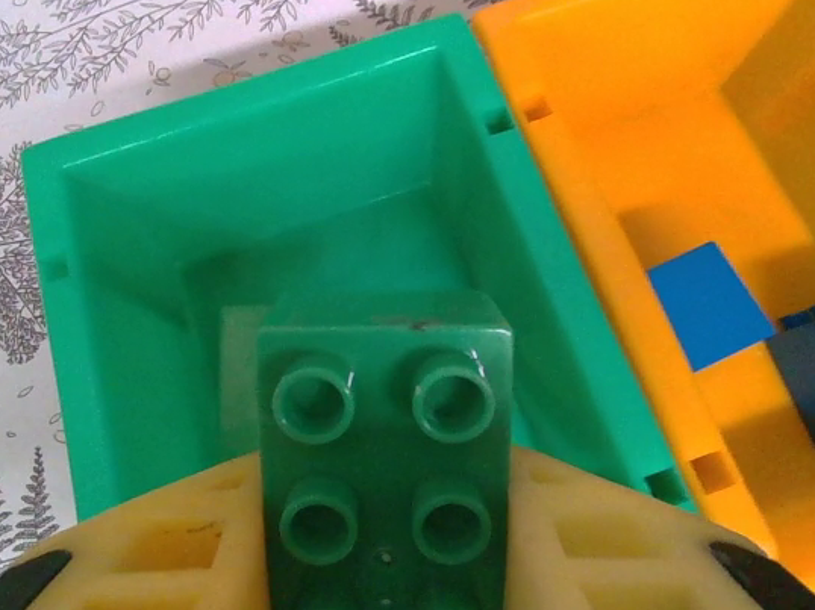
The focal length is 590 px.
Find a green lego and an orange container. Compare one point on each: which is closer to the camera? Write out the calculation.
Green lego: at (388, 417), depth ~ 7.4 cm
Orange container: at (600, 159), depth ~ 22.0 cm
Compare the depths: 7.4 < 22.0
Answer: green lego
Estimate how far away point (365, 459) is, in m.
0.075
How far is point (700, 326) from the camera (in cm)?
16.9
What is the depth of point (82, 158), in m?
0.145
